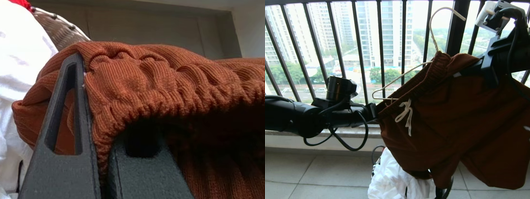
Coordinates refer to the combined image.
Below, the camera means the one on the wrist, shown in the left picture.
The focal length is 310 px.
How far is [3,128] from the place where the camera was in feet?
1.275

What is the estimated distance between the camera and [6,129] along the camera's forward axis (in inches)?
15.48

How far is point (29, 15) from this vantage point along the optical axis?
39.6cm

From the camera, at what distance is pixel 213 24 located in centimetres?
150.3

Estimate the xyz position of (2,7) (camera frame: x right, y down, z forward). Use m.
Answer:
(-0.169, -0.120, 0.375)

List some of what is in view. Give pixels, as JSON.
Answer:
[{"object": "ribbed waistband", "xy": [188, 81]}]

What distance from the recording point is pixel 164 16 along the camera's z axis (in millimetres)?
1294

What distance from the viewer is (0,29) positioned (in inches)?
14.51

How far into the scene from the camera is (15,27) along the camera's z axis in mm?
378

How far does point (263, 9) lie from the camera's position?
4.453 feet
